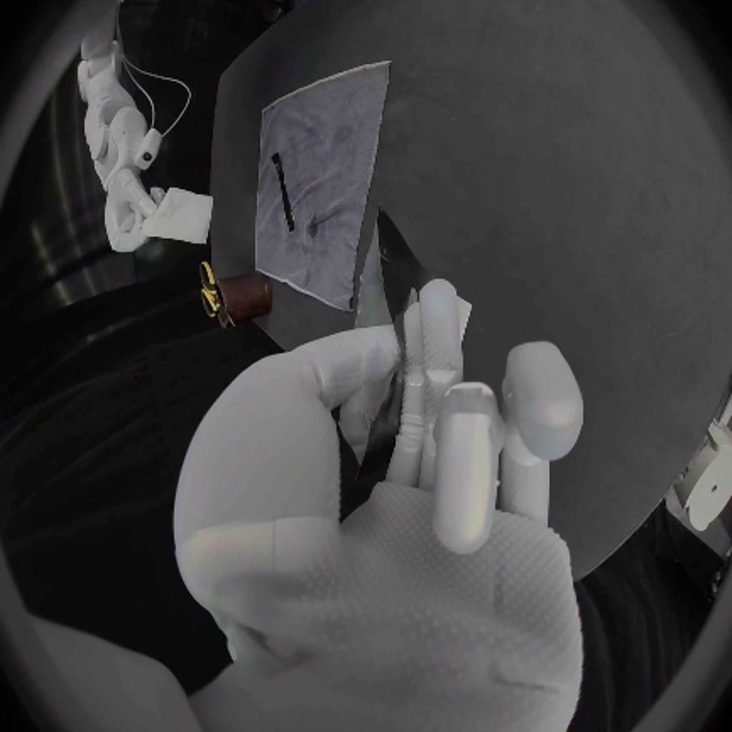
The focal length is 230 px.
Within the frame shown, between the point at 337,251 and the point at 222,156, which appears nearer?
the point at 337,251

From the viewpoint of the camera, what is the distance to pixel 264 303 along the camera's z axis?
1.550 ft

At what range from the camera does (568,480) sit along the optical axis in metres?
0.196

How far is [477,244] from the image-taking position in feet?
0.688

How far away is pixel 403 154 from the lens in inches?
8.97

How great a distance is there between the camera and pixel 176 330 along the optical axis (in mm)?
956

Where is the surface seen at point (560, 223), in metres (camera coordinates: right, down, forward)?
(0.182, -0.110, 0.151)

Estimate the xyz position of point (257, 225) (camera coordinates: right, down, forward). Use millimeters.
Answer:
(-245, -254, 448)

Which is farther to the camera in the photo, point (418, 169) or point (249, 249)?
point (249, 249)

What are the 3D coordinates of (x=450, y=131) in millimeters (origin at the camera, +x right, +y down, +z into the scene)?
(90, -206, 188)

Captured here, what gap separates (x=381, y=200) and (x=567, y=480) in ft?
1.208

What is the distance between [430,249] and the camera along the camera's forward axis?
244mm

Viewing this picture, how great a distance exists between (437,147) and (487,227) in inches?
3.66

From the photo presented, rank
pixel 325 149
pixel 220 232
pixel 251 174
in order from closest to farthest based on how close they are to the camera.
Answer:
pixel 325 149 → pixel 251 174 → pixel 220 232

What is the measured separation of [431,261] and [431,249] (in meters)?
0.011

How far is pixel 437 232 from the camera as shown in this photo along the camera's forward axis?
0.234 meters

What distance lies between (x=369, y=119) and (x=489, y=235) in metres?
0.199

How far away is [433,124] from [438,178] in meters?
0.055

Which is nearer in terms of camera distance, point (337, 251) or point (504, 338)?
point (504, 338)

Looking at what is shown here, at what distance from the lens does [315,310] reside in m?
0.400

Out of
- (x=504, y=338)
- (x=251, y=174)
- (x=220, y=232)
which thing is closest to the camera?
(x=504, y=338)

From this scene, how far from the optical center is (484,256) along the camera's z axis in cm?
20.9

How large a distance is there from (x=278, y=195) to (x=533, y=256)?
429 mm
